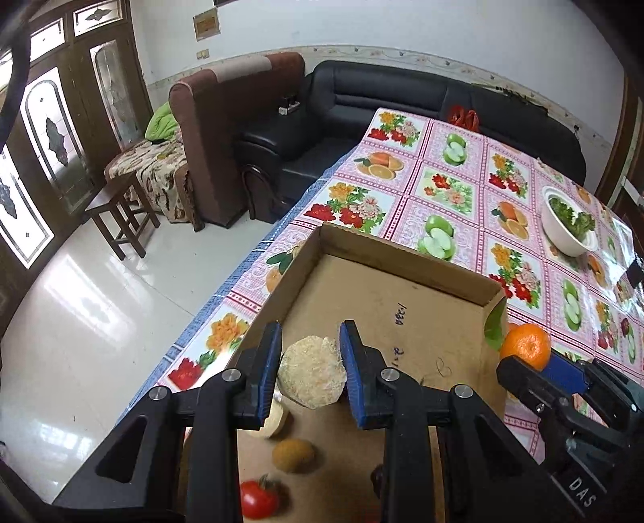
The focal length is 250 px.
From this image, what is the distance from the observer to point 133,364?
3.054 feet

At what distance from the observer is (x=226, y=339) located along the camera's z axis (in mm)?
209

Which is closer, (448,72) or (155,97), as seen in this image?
(448,72)

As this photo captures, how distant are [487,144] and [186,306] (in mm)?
1344

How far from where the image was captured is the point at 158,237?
4.900 ft

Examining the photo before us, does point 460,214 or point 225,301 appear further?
point 460,214

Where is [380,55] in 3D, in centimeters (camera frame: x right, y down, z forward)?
(44.8, -132.2, 111.0)

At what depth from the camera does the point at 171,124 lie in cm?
167.1

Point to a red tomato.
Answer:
(259, 499)

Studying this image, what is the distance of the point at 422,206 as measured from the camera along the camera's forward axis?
31.6cm

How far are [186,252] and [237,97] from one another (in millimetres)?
936

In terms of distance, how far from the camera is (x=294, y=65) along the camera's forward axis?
125.0 cm

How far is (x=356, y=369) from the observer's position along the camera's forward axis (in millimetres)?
82

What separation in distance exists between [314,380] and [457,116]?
1.378 m

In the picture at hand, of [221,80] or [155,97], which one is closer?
[221,80]

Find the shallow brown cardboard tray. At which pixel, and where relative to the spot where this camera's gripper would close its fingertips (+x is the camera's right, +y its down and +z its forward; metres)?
(407, 262), offset (0.095, -0.037, 0.098)

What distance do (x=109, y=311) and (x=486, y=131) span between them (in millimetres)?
2372

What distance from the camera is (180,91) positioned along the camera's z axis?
792 mm

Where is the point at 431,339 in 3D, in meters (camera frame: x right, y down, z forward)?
(0.110, 0.069, 0.199)
